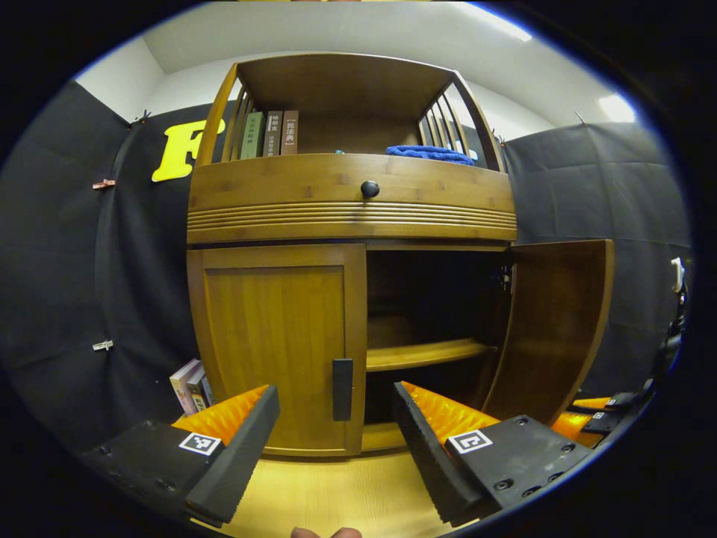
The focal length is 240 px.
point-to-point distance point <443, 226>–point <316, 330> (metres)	0.266
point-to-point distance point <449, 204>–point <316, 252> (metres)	0.226
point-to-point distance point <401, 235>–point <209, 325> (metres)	0.336
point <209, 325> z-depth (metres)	0.314
